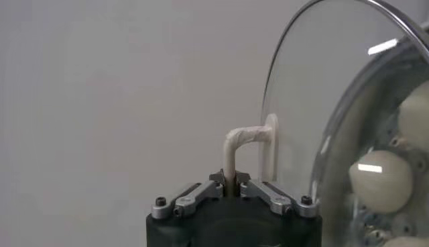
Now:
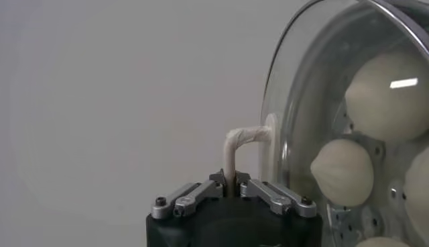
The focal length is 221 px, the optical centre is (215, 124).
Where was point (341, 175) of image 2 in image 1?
[380, 180]
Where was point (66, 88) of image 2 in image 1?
[130, 63]
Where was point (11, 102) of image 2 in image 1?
[83, 66]
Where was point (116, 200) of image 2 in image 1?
[149, 172]
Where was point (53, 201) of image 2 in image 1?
[95, 160]
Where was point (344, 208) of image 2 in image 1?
[374, 214]
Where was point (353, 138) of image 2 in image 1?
[396, 150]
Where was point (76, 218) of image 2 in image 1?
[111, 180]
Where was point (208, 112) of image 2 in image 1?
[250, 111]
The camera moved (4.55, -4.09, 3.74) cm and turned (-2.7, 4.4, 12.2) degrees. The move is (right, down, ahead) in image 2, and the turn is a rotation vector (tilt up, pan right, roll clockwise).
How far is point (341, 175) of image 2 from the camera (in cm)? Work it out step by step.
Match in image 1: (380, 180)
Lens distortion: small
With the camera's turn undone = (380, 180) rotated by (2.7, -4.4, -12.2) degrees = (360, 134)
Shift in y = 134 - 175 = -41 px
Pixels from centre = 134 - 124 = 10 px
Depth = (focal length × move down - pixels from centre × move ahead) / shift = (221 × (-4.09) - 10 × 3.74) / (-41) = (-903.89 - 37.4) / (-41) = -941.29 / (-41) = 23.0 cm
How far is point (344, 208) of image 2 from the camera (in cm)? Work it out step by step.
Match in image 1: (374, 214)
Lens distortion: small
With the camera's turn undone = (374, 214) rotated by (2.7, -4.4, -12.2) degrees = (361, 167)
Shift in y = 167 - 208 = -41 px
Pixels from centre = 167 - 124 = 43 px
Depth = (focal length × move down - pixels from centre × move ahead) / shift = (221 × (-4.09) - 43 × 3.74) / (-41) = (-903.89 - 160.82) / (-41) = -1064.71 / (-41) = 26.0 cm
